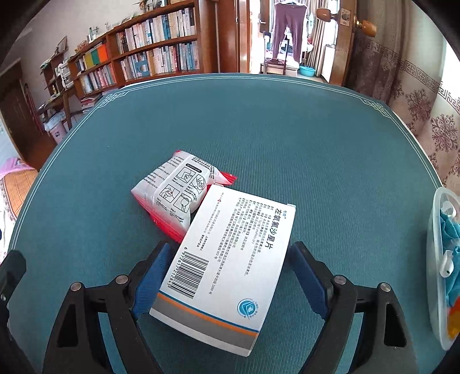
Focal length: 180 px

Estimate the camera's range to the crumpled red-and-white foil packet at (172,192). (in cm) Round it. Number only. 12
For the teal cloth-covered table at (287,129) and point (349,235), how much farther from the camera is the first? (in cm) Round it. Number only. 8
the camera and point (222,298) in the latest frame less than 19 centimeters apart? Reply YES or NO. YES.
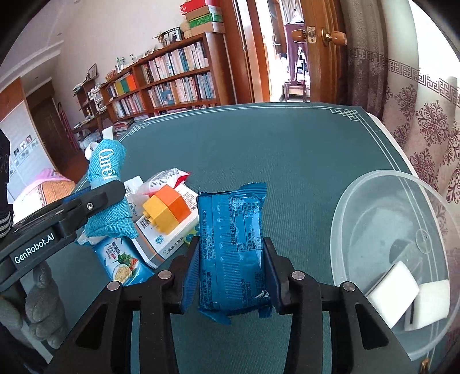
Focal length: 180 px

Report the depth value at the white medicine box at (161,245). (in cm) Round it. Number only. 18
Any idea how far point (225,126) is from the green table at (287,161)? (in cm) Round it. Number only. 18
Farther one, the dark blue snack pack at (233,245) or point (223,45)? point (223,45)
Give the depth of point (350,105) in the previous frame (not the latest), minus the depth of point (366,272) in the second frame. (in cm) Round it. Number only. 13
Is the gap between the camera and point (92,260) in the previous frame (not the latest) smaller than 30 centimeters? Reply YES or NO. YES.
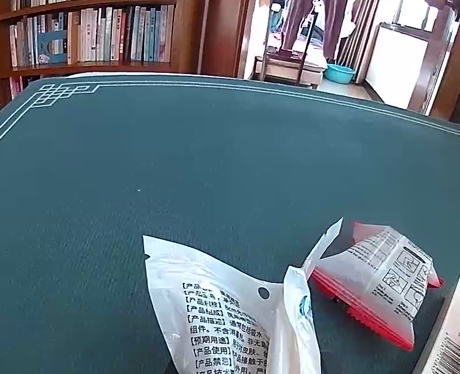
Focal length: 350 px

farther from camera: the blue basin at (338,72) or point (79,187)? blue basin at (338,72)
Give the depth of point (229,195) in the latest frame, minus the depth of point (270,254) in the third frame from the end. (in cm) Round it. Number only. 14
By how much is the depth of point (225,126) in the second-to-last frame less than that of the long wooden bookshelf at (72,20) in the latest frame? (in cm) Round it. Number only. 73
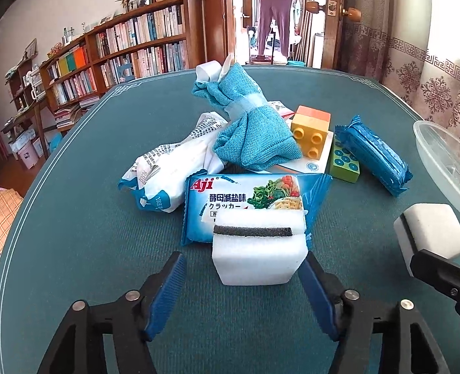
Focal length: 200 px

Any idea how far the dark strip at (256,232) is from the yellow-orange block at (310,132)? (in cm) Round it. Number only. 10
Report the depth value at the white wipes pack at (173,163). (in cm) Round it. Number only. 14
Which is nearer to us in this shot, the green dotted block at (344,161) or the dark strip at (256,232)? dark strip
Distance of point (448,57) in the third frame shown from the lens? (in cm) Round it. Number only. 50
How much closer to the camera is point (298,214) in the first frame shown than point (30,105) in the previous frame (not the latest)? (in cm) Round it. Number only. 22
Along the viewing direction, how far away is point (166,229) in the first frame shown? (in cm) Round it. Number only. 12
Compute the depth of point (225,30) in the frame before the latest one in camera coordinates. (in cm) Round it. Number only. 123
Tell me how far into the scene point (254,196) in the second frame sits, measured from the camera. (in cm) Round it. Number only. 12
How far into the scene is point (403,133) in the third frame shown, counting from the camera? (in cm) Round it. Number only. 39
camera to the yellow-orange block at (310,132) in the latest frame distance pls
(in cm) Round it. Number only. 15
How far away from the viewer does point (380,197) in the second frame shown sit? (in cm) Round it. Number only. 17
